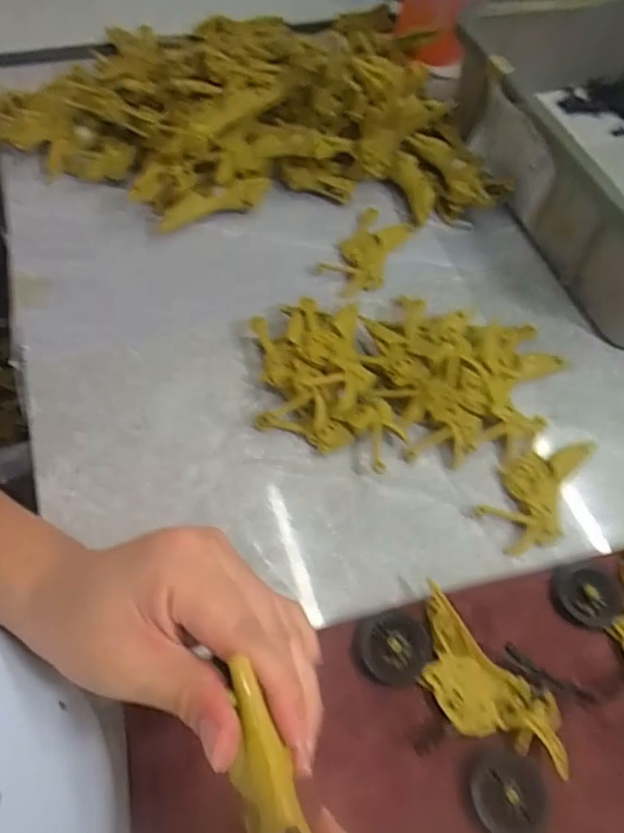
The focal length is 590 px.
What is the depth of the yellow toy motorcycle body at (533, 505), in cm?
38.1
